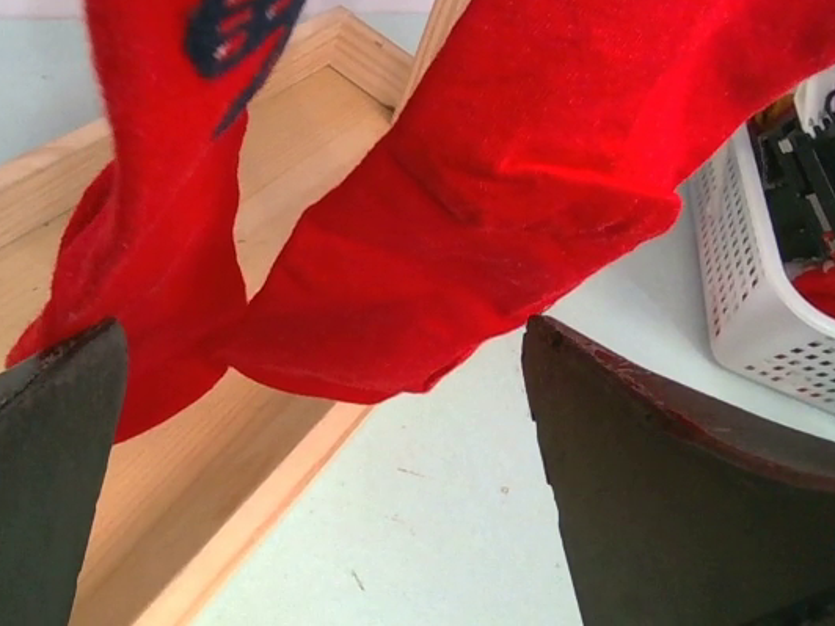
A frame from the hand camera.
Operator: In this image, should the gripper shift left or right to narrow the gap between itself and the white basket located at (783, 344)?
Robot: right
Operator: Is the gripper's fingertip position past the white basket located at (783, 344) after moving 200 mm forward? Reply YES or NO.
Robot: YES
